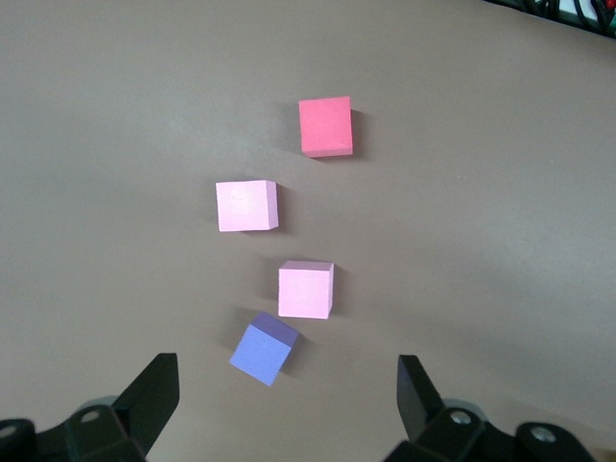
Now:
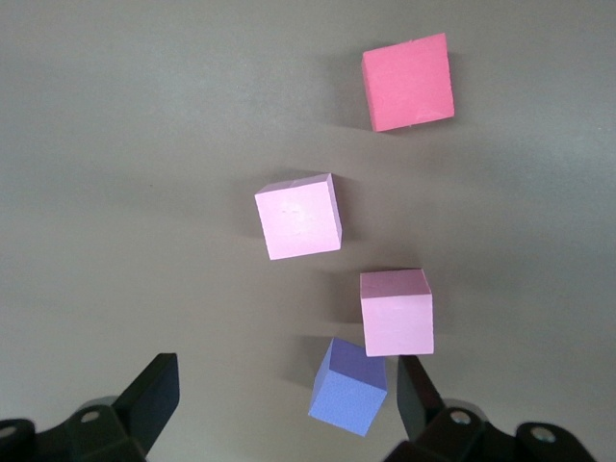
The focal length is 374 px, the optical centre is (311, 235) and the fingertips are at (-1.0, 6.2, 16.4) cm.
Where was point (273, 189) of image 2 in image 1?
[229, 181]
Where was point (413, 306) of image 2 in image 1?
[316, 279]
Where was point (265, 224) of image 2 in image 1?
[219, 205]
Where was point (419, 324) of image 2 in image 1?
[318, 294]
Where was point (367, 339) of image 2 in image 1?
[280, 301]
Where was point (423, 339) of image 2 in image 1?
[320, 306]
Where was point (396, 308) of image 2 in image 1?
[304, 279]
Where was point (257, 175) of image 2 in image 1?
[224, 177]
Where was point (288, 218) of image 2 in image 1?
[236, 203]
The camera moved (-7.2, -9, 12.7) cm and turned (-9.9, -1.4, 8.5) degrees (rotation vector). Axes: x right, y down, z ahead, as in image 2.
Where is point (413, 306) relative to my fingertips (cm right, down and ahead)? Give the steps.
In image 1: (316, 279)
Lens distortion: small
Corrected for the turn = (316, 279) rotated by (9.9, 1.4, -8.5) degrees = (327, 213)
Shift in y = 213 - 306 = -93 px
Pixels from centre = 213 - 235 = -22 px
Depth = (focal length × move down - pixels from centre × move ahead) / shift = (374 × (-9) - (-22) × 12.7) / (-93) = (-3366 - (-279.4)) / (-93) = -3086.6 / (-93) = 33.2 cm
Right of the camera = (x - centre x) × depth / focal length = (413 - 311) × 33.2 / 374 = 9.1 cm
Down from the camera = (y - centre y) × depth / focal length = (306 - 235) × 33.2 / 374 = 6.3 cm
From the fingertips = (right, down, depth) - fingertips = (9.1, 6.3, 33.2) - (-1.0, 6.2, 16.4) = (10.1, 0.1, 16.8) cm
Between the fingers? no
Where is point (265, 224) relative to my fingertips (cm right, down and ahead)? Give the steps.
In image 1: (219, 205)
Lens distortion: small
Corrected for the turn = (219, 205) rotated by (9.9, 1.4, -8.5) degrees = (218, 153)
Shift in y = 153 - 224 = -71 px
Pixels from centre = 153 - 235 = -82 px
Depth = (focal length × move down - pixels from centre × move ahead) / shift = (374 × (-9) - (-82) × 12.7) / (-71) = (-3366 - (-1041.4)) / (-71) = -2324.6 / (-71) = 32.7 cm
Right of the camera = (x - centre x) × depth / focal length = (265 - 311) × 32.7 / 374 = -4.0 cm
Down from the camera = (y - centre y) × depth / focal length = (224 - 235) × 32.7 / 374 = -1.0 cm
From the fingertips = (right, down, depth) - fingertips = (-4.0, -1.0, 32.7) - (-1.0, 6.2, 16.4) = (-3.0, -7.2, 16.3) cm
Between the fingers? no
